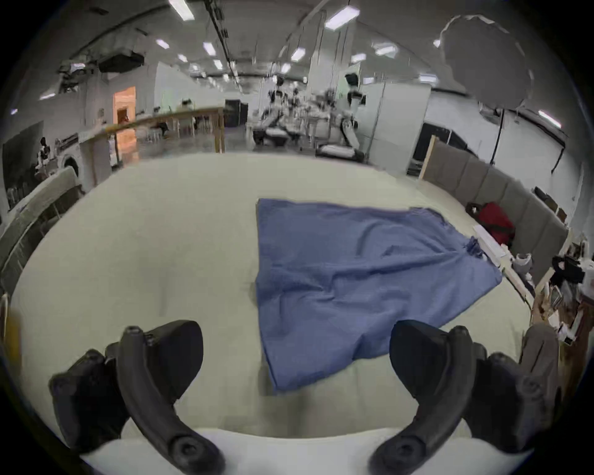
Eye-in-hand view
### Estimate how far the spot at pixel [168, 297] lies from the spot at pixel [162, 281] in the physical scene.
About 2.9 centimetres

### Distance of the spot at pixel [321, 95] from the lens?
About 170.4 centimetres

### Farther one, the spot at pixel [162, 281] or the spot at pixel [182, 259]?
The spot at pixel [182, 259]

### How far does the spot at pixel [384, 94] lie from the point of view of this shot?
About 226.3 centimetres

